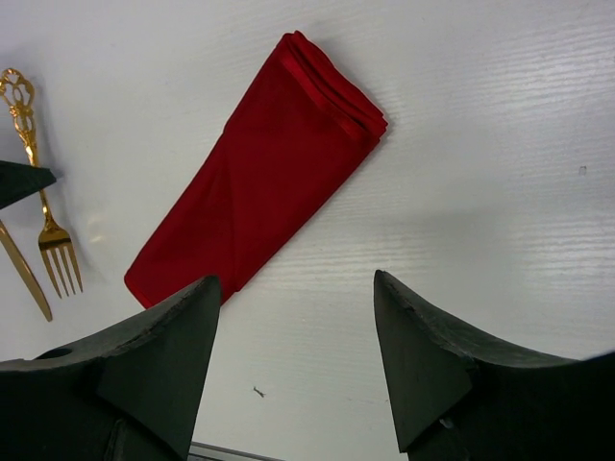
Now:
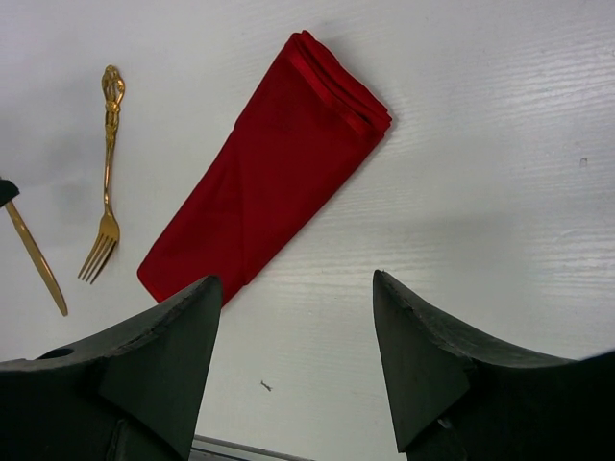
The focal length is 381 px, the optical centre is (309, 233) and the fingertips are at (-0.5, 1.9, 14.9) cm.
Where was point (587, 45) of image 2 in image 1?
[588, 50]
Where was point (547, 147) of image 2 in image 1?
[546, 154]
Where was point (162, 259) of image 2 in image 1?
[150, 266]
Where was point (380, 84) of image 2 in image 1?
[375, 88]
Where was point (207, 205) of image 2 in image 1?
[195, 211]
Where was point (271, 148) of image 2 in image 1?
[262, 153]
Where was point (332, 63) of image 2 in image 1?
[326, 65]
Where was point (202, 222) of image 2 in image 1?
[190, 228]
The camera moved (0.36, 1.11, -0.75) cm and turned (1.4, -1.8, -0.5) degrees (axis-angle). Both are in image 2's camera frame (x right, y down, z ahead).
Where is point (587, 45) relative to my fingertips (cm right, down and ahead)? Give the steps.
Same point in image 1: (588, 50)
Lens distortion: small
With the camera's turn undone = (588, 50) rotated by (-1.4, 1.8, 0.5) degrees = (605, 60)
Parallax in x = 605 − 587 = 18 px
Pixels from centre = 605 − 309 = 296 px
Depth = (focal length × move right − pixels from centre × move ahead) / parallax = (381 × 0.36 − 296 × (-0.75)) / 18 = (137.16 − (-222)) / 18 = 359.16 / 18 = 20.0 cm
Right of the camera ≈ 14.8 cm
Down from the camera ≈ -9.9 cm
Offset = (right, down, depth) − fingertips = (14.8, -9.9, 20.0) − (-0.5, 1.9, 14.9) = (15.3, -11.8, 5.1) cm
Between the fingers? no
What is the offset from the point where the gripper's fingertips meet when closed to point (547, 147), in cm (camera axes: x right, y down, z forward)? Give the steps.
Same point in image 1: (546, 154)
Lens distortion: small
With the camera's turn undone = (546, 154) rotated by (-1.4, 1.8, 0.5) degrees = (562, 164)
Parallax in y = 164 − 147 = 17 px
Pixels from centre = 164 − 233 = -69 px
Depth = (focal length × move down − pixels from centre × move ahead) / parallax = (381 × 1.11 − (-69) × (-0.75)) / 17 = (422.91 − 51.75) / 17 = 371.16 / 17 = 21.8 cm
Right of the camera ≈ 13.8 cm
Down from the camera ≈ -5.0 cm
Offset = (right, down, depth) − fingertips = (13.8, -5.0, 21.8) − (-0.5, 1.9, 14.9) = (14.3, -6.9, 6.9) cm
Between the fingers? no
